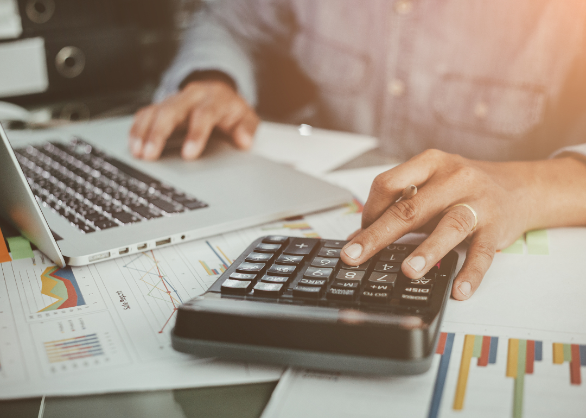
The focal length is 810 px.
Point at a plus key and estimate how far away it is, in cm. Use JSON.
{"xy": [300, 246], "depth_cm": 59.1}
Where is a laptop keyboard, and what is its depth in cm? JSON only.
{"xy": [96, 188], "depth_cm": 69.1}
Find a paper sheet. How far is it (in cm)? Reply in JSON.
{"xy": [309, 146], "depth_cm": 86.8}
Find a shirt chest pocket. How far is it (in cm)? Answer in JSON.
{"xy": [489, 106], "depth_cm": 94.9}
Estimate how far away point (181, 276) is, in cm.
59.6
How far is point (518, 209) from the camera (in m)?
0.643
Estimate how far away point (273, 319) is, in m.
0.505
